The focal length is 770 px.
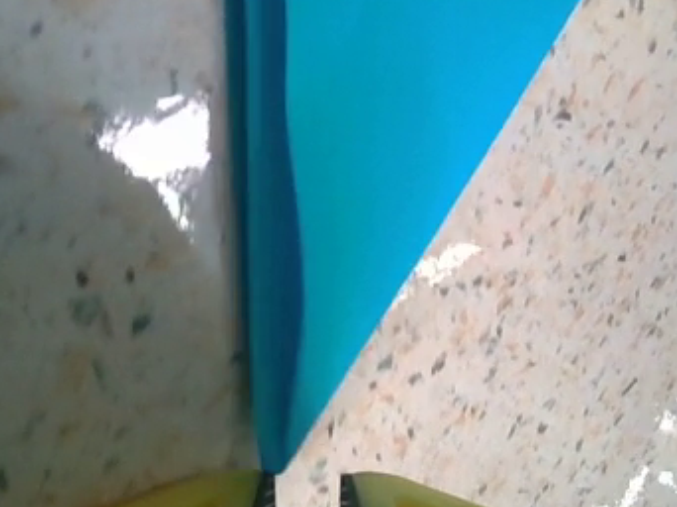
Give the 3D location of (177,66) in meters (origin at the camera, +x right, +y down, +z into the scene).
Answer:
(-0.014, -0.016, 0.064)

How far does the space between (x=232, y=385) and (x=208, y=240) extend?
0.065 ft

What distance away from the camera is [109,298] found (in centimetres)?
7.0

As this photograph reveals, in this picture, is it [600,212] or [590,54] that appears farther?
[600,212]

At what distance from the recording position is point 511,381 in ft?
0.439

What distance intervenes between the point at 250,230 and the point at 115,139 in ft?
0.059

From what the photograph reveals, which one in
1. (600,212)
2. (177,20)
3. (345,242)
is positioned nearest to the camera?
(177,20)

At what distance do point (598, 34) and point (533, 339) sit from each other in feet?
0.170

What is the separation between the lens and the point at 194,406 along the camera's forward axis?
8.4 cm

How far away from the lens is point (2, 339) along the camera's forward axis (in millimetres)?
65

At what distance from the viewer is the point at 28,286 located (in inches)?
2.52

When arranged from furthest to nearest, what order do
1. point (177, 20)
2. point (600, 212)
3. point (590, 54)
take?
1. point (600, 212)
2. point (590, 54)
3. point (177, 20)

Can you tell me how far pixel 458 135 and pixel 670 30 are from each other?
0.049 metres

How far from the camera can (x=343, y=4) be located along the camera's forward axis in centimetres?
7.2

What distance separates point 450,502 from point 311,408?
21 mm

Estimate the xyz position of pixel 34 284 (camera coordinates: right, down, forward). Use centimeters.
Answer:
(-2.6, 0.3, 6.4)

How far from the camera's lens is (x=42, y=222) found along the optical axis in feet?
0.205

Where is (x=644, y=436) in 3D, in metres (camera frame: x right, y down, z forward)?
(0.076, 0.045, 0.197)

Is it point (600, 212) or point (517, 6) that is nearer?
point (517, 6)

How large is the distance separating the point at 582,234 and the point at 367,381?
47 millimetres

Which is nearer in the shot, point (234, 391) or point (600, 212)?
point (234, 391)

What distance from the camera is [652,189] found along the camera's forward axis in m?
0.137

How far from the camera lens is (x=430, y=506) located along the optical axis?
7.9 centimetres
